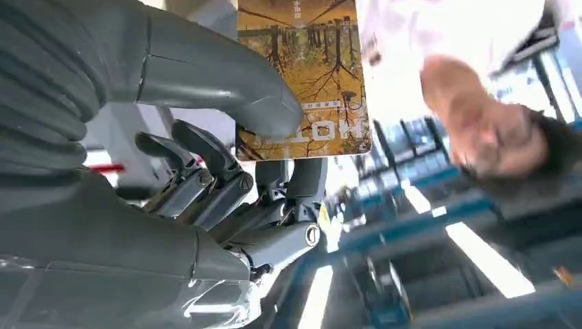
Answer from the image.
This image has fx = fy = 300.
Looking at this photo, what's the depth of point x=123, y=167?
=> About 132.3 centimetres.
